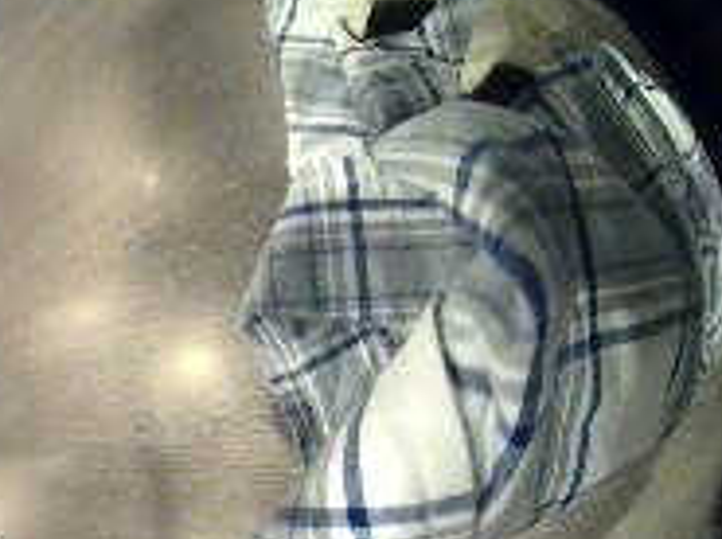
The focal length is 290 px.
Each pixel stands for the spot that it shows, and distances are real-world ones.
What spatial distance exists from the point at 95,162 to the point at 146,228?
0.044 meters

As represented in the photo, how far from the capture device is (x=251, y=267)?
86 mm

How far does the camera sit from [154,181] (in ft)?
0.286

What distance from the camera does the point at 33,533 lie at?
0.064m

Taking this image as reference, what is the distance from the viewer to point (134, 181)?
0.286ft

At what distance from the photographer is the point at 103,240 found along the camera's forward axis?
8.5 cm

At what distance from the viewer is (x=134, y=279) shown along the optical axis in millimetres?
85

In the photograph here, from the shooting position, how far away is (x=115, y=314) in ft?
0.274

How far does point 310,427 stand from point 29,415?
6.79 inches

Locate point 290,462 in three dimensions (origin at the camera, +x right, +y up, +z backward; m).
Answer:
(-0.019, -0.063, -0.081)

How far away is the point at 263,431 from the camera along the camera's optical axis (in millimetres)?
82

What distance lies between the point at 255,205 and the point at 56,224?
97 mm

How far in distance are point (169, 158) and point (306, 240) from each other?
0.062 meters

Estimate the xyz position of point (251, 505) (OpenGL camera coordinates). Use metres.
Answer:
(-0.034, -0.086, -0.079)

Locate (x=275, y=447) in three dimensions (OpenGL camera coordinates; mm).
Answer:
(-25, -58, -82)

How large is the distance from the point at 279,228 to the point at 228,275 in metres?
0.027

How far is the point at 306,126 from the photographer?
78 mm
